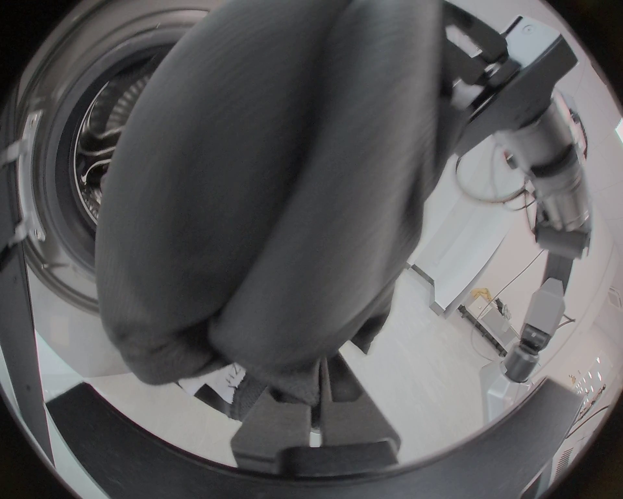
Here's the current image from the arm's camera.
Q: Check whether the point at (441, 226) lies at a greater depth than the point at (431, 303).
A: Yes
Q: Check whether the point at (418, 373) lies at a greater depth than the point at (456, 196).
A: No
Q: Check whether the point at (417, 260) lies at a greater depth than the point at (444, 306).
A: Yes
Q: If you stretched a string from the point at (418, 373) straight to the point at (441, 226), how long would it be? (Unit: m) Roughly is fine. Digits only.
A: 1.9
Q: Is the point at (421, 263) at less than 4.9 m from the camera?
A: Yes
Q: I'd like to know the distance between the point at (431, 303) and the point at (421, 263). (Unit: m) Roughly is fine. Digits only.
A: 0.9
